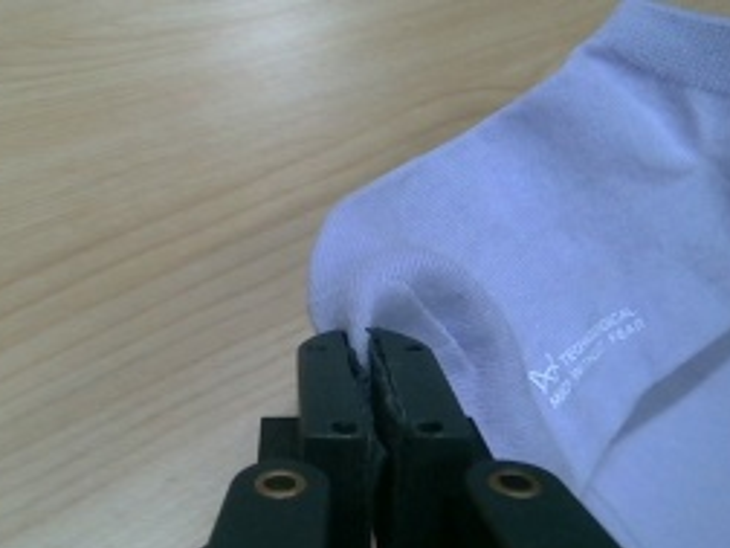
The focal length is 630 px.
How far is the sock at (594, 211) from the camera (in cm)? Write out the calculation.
Real size ≈ 7.2 cm
Opposite edges: (511, 107), (703, 346)
Size in pixels = √((703 - 511)² + (346 - 107)²) = 307 px
Distance from the camera = focal length × real size / size in pixels = 630 × 7.2 / 307 = 14.8 cm
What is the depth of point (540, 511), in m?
0.066
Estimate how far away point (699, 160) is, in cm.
15.2
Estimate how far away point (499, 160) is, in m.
0.148
